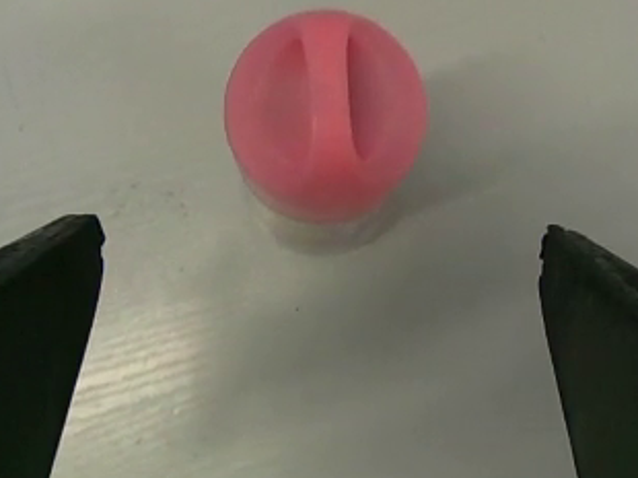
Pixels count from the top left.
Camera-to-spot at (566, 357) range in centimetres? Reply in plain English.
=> About 13.3 centimeters from the camera.
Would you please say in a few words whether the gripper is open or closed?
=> Open, with fingers apart
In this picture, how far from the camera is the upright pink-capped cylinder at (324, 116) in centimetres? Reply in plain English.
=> Approximately 15.5 centimeters.
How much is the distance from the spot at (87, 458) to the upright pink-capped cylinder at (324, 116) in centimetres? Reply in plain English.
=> About 17.2 centimeters, straight-line.
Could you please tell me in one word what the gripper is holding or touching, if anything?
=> Nothing
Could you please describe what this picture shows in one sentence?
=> A small object with a round pink top sits on a pale surface, with the dark fingers of a gripper visible at the left and right edges.
